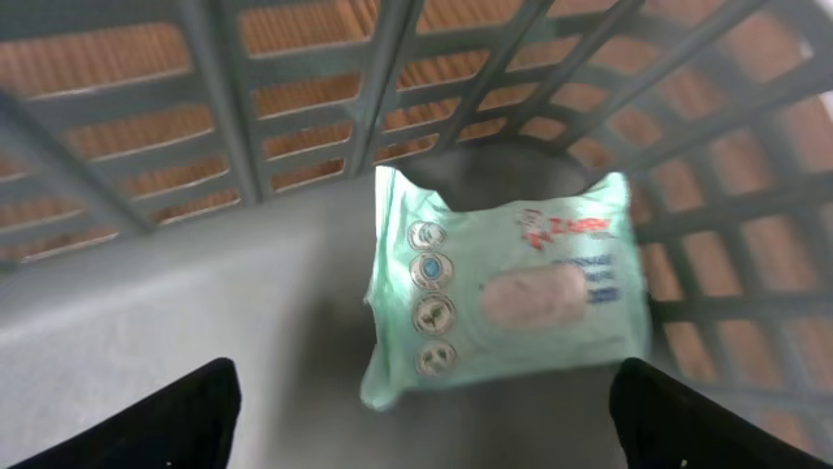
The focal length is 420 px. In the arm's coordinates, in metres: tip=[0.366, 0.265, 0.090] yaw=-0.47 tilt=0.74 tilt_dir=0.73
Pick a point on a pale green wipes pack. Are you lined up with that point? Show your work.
Pale green wipes pack: pixel (508, 291)
Where the gripper would land if it went straight down: (364, 366)
Error right in the image ~ 0.044 m
Error up in the image ~ 0.026 m
Image right, in the arm's axes = (cos(yaw), sin(yaw)) = (cos(-0.47), sin(-0.47)) = (0.892, -0.453)
Image up, in the arm's axes = (-sin(yaw), cos(yaw)) = (0.453, 0.892)
Move = error right * image right + error up * image up = 0.044 * (0.892, -0.453) + 0.026 * (0.453, 0.892) = (0.051, 0.003) m
Goal = tip + move = (0.366, 0.265) + (0.051, 0.003) = (0.417, 0.268) m
Length of the move = sqrt(0.051**2 + 0.003**2) = 0.051 m
Lined up (within 0.02 m)? 0.051 >= 0.02, so no
